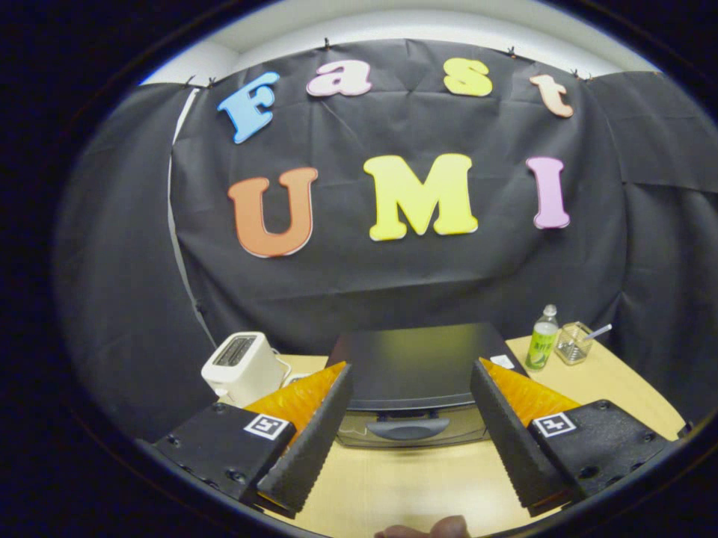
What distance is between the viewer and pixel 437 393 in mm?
277

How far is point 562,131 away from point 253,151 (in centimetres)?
117.7

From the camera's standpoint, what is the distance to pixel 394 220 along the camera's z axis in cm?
70.9

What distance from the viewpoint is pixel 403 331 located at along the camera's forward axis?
464 mm

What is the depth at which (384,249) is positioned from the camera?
726 mm

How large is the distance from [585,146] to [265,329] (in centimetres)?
150.1

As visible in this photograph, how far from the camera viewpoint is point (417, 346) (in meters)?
0.41

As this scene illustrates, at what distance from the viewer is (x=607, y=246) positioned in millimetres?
572

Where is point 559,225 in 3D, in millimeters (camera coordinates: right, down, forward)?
(690, -188, 617)

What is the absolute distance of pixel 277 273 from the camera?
0.75m

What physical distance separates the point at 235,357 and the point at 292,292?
332 mm

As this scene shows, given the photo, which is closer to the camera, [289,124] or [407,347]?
[407,347]

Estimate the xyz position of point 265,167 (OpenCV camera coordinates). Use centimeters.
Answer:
(-33.6, -38.3, 69.5)

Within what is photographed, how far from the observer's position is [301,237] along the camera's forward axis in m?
0.73

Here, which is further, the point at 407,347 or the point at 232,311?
the point at 232,311

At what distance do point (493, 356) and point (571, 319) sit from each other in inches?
28.27

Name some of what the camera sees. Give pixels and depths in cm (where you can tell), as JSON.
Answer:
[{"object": "clear glass", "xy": [574, 343]}, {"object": "wooden table", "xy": [406, 478]}, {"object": "black toaster oven", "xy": [418, 365], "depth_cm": 34.9}, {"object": "white slot toaster", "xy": [241, 367], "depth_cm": 43.1}, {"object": "green-labelled bottle", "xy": [543, 339], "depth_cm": 40.4}, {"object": "dark handle", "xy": [407, 428]}]
